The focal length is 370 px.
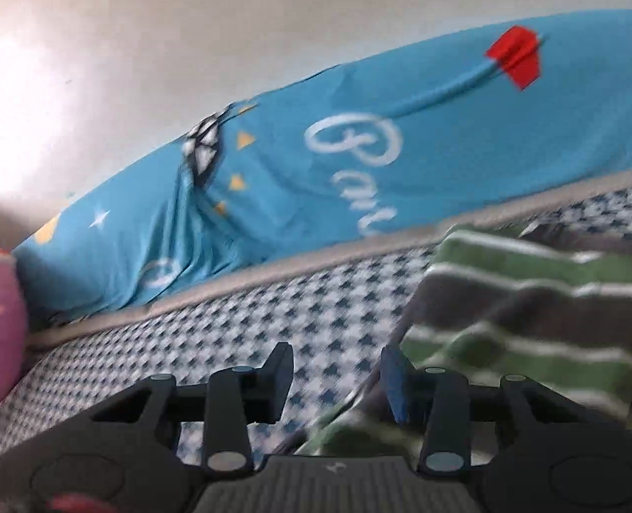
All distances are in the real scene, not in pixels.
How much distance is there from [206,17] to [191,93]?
0.329 ft

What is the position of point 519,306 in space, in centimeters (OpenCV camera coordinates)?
(12.3, 3.0, 20.0)

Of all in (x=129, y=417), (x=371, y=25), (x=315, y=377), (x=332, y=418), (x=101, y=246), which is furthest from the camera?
(x=101, y=246)

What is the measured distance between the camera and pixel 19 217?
23.92 inches

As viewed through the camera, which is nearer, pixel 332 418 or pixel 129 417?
pixel 129 417

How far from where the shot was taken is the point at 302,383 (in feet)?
0.85

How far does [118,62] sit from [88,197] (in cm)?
19.6

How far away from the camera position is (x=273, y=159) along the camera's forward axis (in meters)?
0.36

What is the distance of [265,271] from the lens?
0.39 meters

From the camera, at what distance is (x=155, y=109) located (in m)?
0.44

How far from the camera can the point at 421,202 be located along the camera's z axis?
33.0cm

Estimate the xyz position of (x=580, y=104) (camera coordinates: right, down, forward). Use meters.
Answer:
(0.240, -0.142, 0.257)

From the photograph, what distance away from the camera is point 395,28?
339 mm

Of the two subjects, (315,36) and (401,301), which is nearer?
(401,301)

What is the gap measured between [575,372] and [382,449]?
0.362ft

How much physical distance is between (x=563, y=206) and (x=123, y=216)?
493mm

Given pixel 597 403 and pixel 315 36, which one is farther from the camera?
pixel 315 36

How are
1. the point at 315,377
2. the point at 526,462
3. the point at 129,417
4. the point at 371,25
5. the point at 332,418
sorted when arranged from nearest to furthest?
1. the point at 526,462
2. the point at 129,417
3. the point at 332,418
4. the point at 315,377
5. the point at 371,25

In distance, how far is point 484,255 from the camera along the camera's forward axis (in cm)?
23.0

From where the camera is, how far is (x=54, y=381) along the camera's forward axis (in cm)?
42.0

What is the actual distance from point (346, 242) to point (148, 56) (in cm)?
35.4

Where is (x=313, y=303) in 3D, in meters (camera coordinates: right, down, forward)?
(-0.002, 0.041, 0.321)

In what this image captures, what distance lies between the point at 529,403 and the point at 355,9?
40.1 centimetres
